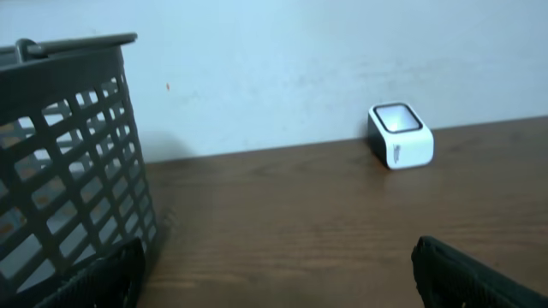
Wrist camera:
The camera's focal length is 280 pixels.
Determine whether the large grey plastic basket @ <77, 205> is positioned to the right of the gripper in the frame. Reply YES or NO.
NO.
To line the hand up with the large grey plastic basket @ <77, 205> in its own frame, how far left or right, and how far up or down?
Left: 15.4 centimetres; down: 5.9 centimetres.
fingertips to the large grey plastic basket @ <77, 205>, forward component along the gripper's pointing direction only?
10.5 centimetres.
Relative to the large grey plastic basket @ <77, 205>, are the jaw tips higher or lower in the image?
Lower.
